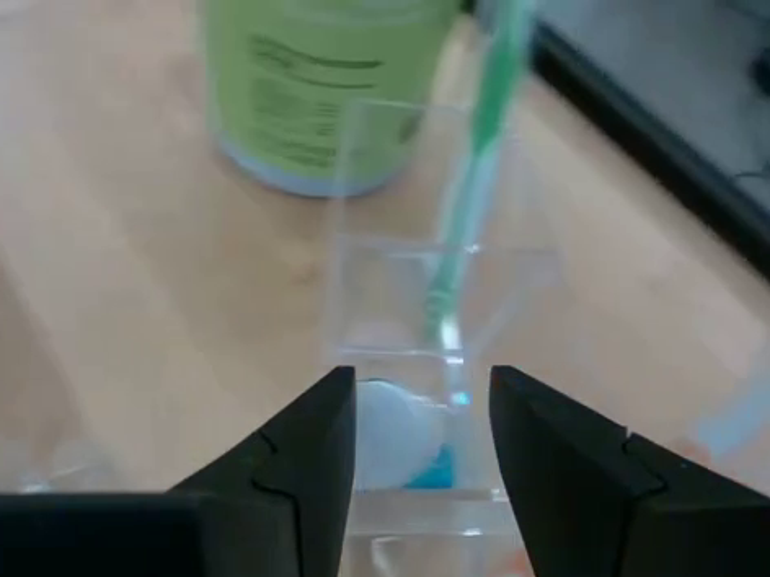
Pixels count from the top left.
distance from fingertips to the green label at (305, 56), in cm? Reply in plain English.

The green label at (305, 56) lies roughly 12.7cm from the fingertips.

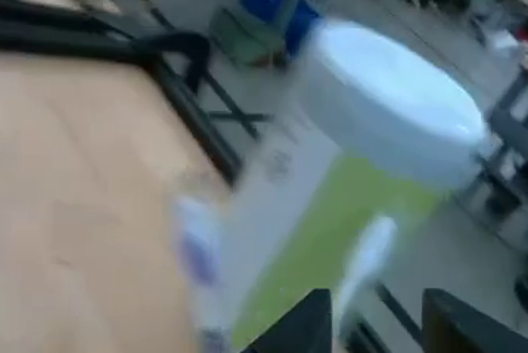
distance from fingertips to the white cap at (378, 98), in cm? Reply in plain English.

The white cap at (378, 98) lies roughly 12.9cm from the fingertips.

